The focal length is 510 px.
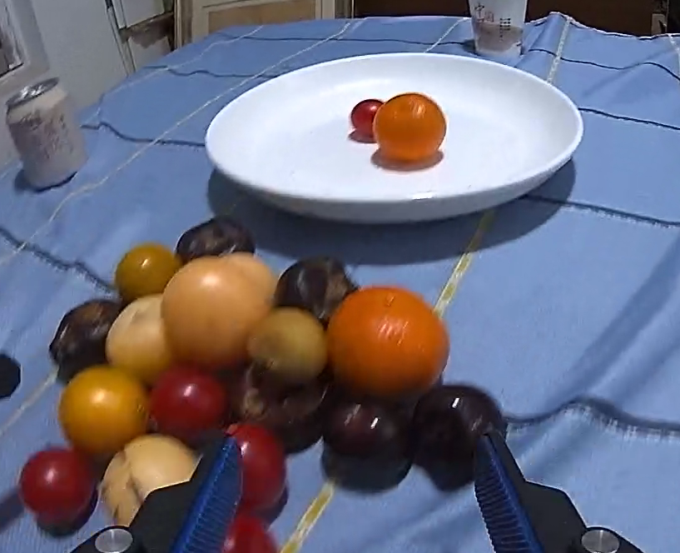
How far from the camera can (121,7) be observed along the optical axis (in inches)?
54.93

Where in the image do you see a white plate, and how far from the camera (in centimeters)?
[273, 186], 26.3 centimeters

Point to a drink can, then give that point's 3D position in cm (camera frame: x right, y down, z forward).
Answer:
(46,132), at (-25.5, -12.9, 38.1)

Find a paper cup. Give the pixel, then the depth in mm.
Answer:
(496, 17), 489 mm

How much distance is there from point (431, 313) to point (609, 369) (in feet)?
0.261

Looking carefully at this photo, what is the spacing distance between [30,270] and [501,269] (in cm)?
30.3

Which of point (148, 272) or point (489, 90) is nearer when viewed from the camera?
point (148, 272)

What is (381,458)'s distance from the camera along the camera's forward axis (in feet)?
0.526

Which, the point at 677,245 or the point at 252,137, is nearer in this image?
the point at 677,245

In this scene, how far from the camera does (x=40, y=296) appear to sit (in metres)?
0.284

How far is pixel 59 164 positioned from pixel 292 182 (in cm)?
23.8

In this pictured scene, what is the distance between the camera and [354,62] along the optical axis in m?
0.429

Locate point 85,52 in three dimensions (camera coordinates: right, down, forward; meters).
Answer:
(-0.789, -0.702, 1.342)

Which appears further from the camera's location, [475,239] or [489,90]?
[489,90]

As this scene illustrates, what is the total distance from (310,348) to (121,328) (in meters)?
0.092

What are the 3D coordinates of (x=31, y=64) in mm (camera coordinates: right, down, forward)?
(-912, -640, 1224)

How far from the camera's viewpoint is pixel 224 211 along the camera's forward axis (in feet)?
1.073

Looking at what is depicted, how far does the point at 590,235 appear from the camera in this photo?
26.2cm

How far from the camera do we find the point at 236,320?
0.612ft

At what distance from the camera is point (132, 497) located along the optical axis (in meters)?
0.144

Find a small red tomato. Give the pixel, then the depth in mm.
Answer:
[364,112], 346 mm
